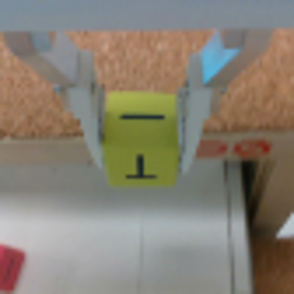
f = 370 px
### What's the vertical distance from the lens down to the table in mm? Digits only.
201

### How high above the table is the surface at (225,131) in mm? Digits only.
0

